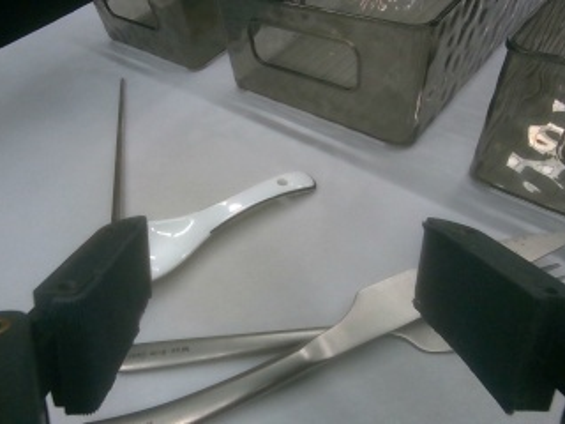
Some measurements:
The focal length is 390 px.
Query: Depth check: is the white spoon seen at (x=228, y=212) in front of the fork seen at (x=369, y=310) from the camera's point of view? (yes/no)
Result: no
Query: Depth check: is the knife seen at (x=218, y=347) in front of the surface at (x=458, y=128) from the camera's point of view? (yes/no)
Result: yes
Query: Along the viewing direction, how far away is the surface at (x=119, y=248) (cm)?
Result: 7.8 cm
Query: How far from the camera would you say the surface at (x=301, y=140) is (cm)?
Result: 25.9 cm
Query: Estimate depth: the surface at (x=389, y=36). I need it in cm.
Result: 19.2 cm
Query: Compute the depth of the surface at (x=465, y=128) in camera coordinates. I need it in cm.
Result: 24.8 cm
